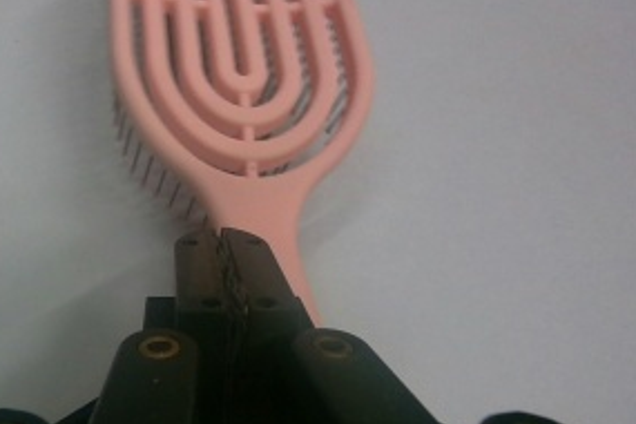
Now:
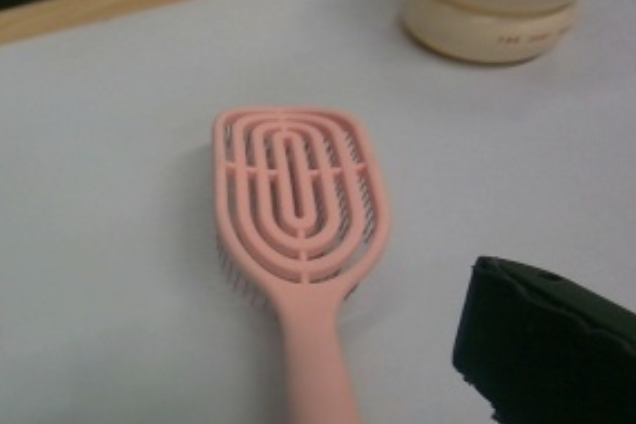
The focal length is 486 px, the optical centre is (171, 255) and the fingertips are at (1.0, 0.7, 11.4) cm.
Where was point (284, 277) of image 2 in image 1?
[220, 167]
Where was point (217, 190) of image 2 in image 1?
[115, 27]
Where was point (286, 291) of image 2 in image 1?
[224, 186]
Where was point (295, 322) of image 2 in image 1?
[238, 229]
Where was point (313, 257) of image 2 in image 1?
[263, 137]
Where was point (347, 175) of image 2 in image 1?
[309, 14]
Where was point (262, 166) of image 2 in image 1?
out of view
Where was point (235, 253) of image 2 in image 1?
[145, 125]
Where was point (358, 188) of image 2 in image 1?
[326, 35]
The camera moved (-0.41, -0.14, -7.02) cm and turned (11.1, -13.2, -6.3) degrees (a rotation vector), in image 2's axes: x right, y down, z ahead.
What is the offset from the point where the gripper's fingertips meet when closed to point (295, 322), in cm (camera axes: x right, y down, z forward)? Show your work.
Match in image 1: (238, 229)
Lens distortion: small
With the camera's turn undone = (238, 229) rotated by (-11.1, 13.2, 6.3) degrees = (357, 340)
Parallax in x = 357 - 295 = 62 px
Pixels from centre = 357 - 171 = 186 px
Depth = (focal length * move right - pixels from centre * move ahead) / parallax = (486 * (-0.41) - 186 * (-7.02)) / 62 = (-199.26 - (-1305.72)) / 62 = 1106.46 / 62 = 17.8 cm
Right of the camera = (x - centre x) * depth / focal length = (295 - 171) * 17.8 / 486 = 4.5 cm
Down from the camera = (y - centre y) * depth / focal length = (322 - 255) * 17.8 / 486 = 2.5 cm
Offset = (right, down, depth) - fingertips = (4.5, 2.5, 17.8) - (1.0, 0.7, 11.4) = (3.5, 1.8, 6.4) cm
If I closed now, would that point be between the fingertips? no
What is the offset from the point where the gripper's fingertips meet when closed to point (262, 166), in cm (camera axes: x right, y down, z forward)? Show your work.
Match in image 1: out of view, so can't triangulate
Depth by eye ≈ 21.6 cm
Right of the camera = (x - centre x) * depth / focal length = (262 - 171) * 21.6 / 486 = 4.0 cm
Down from the camera = (y - centre y) * depth / focal length = (166 - 255) * 21.6 / 486 = -4.0 cm
Offset = (right, down, depth) - fingertips = (4.0, -4.0, 21.6) - (1.0, 0.7, 11.4) = (3.0, -4.7, 10.2) cm
If I closed now, would that point be between the fingertips? no
